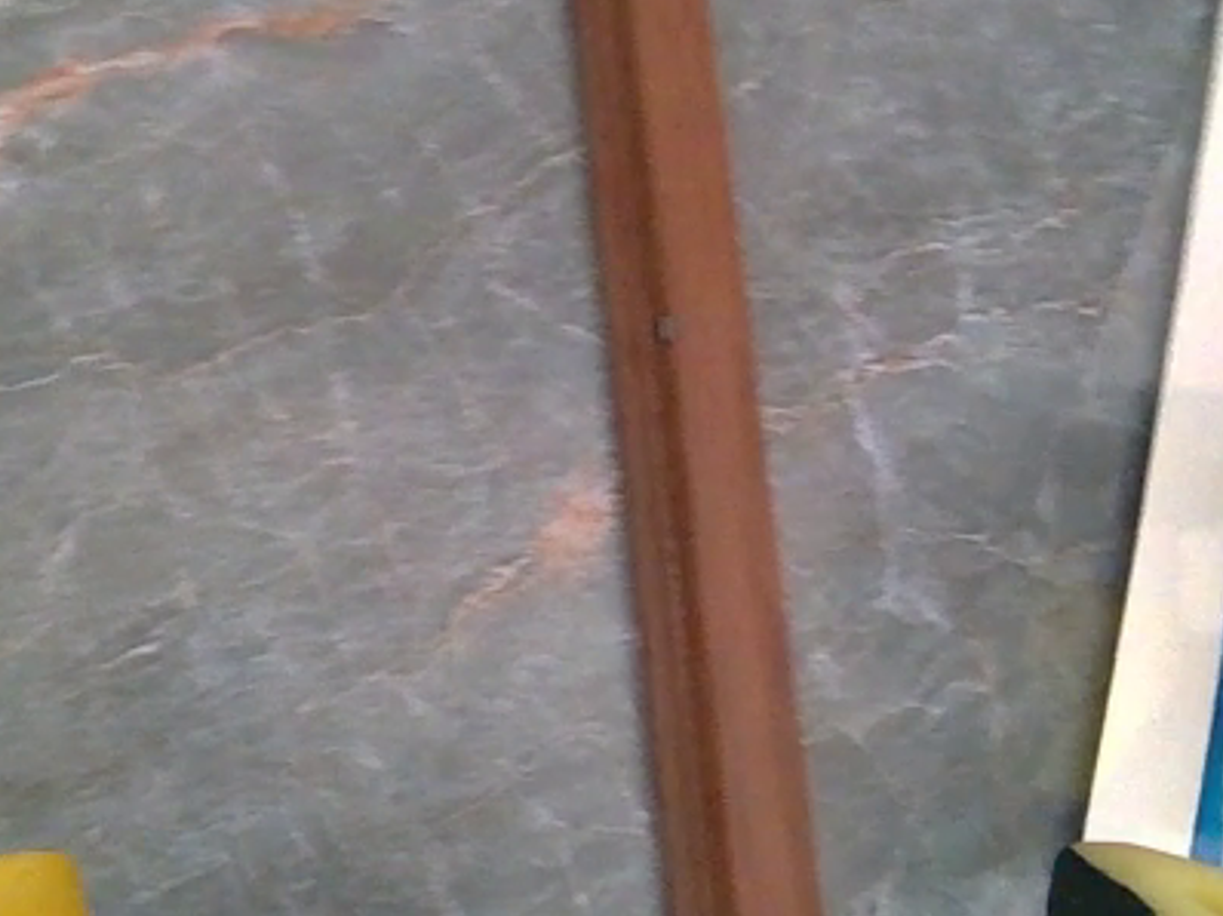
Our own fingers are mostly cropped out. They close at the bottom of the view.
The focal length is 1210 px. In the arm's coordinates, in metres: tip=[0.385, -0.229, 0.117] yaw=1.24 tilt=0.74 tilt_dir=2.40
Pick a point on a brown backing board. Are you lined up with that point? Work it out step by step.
Brown backing board: pixel (735, 837)
Spot straight below the gripper: (350, 820)
Gap right in the picture ≈ 0.059 m
Gap up in the picture ≈ -0.004 m
Picture right, in the arm's axes = (cos(yaw), sin(yaw)) = (cos(1.24), sin(1.24)) = (0.325, 0.946)
Picture up, in the arm's axes = (-sin(yaw), cos(yaw)) = (-0.946, 0.325)
Move = gap right * picture right + gap up * picture up = 0.059 * (0.325, 0.946) + (-0.004) * (-0.946, 0.325) = (0.023, 0.055) m
Goal = tip + move = (0.385, -0.229) + (0.023, 0.055) = (0.408, -0.174) m
Length of the move = sqrt(0.023^2 + 0.055^2) = 0.060 m
Lined up (within 0.02 m)? 0.060 >= 0.02, so no
